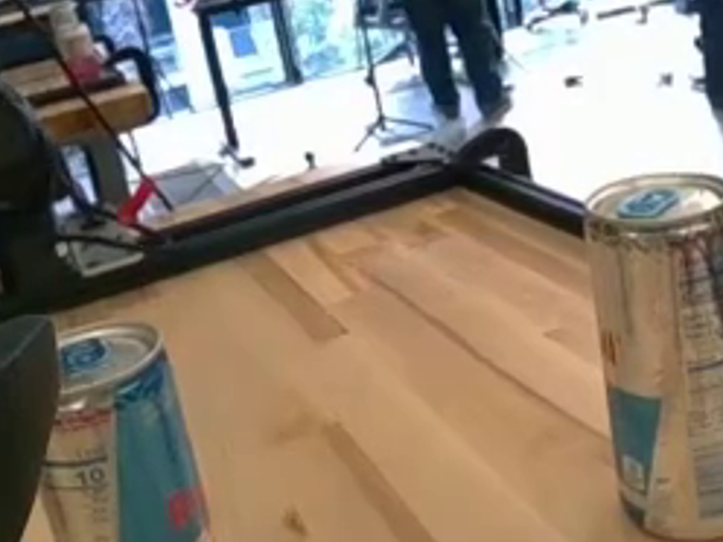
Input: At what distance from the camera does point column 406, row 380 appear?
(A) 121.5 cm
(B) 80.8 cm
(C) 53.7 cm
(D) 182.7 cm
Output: C
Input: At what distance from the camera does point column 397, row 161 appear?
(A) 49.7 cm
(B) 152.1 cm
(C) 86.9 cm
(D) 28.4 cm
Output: C
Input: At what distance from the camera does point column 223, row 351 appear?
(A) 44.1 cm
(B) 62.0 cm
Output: B
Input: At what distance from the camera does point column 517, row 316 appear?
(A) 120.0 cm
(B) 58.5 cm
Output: B
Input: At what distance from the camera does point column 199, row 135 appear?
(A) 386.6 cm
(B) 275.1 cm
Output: A
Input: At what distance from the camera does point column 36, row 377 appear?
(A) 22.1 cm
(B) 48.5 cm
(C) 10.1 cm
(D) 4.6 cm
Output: C
